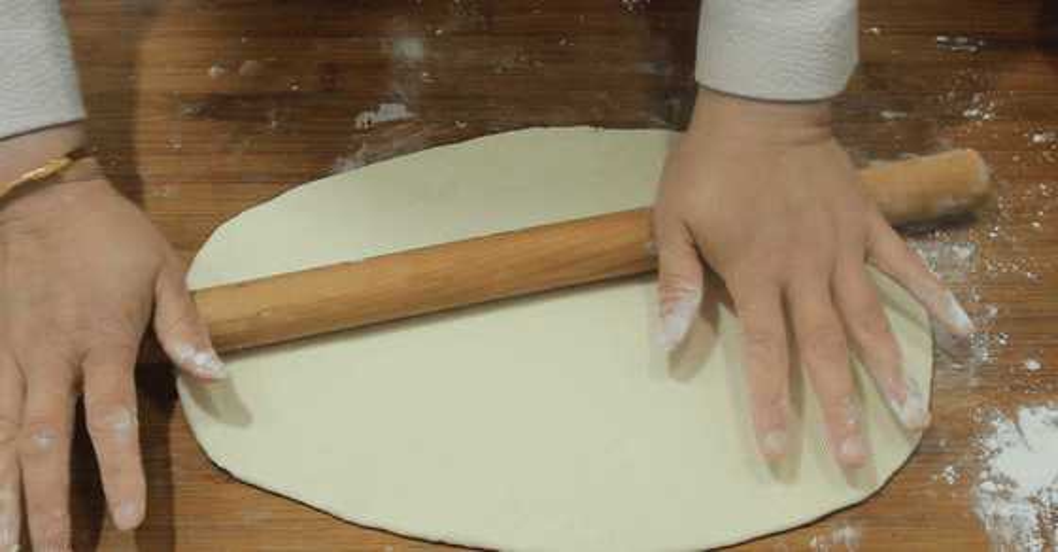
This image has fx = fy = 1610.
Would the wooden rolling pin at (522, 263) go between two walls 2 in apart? Yep
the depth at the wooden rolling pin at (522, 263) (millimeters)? It's 753 mm away.
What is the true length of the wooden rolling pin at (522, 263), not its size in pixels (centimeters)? Roughly 40 cm at its longest.
